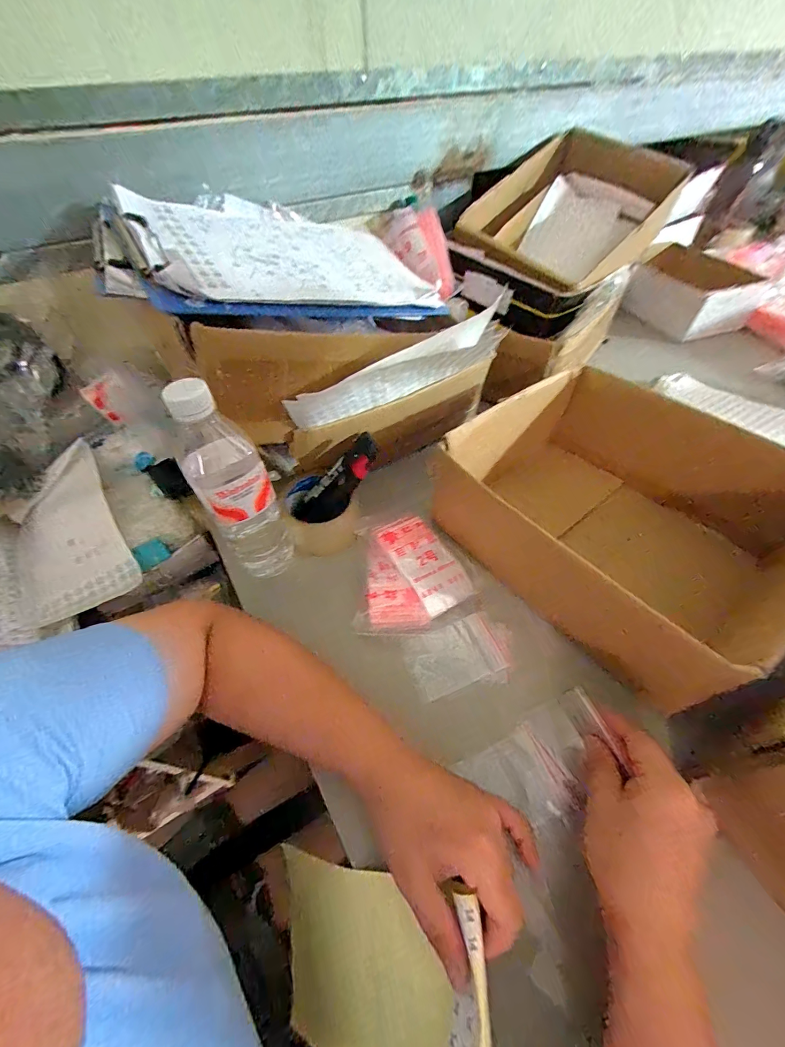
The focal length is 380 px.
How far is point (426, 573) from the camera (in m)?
0.422
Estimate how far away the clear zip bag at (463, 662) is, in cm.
37.6
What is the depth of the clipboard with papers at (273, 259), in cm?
42.5
